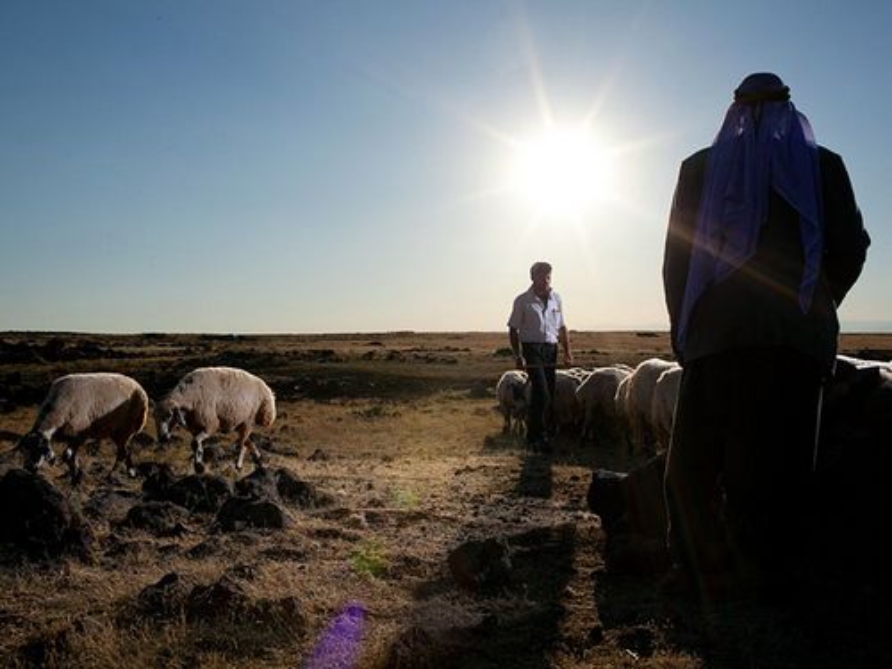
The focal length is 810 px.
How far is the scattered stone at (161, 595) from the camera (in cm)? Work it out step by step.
Opposite edges: (138, 594), (189, 594)
Real size ≈ 29.3 cm
Apparent size = 189 - 138 = 51 px
Distance = focal length × real size / apparent size = 810 × 29.3 / 51 = 465.4 cm
